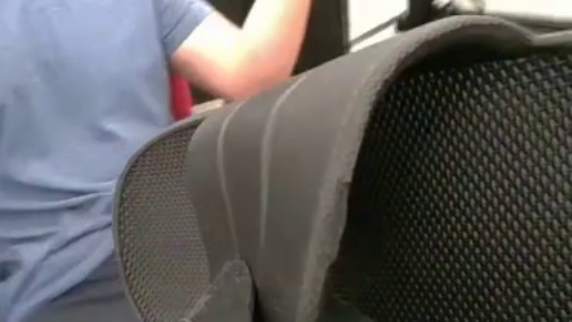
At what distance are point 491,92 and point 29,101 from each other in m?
0.600

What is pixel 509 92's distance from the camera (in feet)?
0.375

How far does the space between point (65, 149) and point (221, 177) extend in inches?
22.38

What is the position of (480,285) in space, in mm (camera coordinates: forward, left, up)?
(117, -43, -28)

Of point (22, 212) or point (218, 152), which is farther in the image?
point (22, 212)

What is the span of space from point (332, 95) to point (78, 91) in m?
0.610

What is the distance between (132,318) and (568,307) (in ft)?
1.899

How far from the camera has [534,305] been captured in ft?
0.372

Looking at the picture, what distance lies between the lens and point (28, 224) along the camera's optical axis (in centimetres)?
61.9

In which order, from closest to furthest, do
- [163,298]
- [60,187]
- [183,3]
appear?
[163,298] < [60,187] < [183,3]

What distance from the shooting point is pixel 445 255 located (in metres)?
0.119

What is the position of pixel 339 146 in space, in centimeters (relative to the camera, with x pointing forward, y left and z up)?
(7.7, -0.8, 0.2)

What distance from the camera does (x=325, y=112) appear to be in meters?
0.084

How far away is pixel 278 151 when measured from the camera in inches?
3.76

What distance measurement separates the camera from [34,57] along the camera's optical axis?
1.917 ft

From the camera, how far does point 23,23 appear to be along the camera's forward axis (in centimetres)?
57.3

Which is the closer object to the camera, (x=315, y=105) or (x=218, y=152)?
(x=315, y=105)

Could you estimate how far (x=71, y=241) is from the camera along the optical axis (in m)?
0.624

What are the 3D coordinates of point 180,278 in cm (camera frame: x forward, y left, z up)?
(14.7, 3.2, -3.6)

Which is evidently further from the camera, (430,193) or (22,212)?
(22,212)

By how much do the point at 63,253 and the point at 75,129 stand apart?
0.546ft

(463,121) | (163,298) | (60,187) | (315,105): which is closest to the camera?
(315,105)
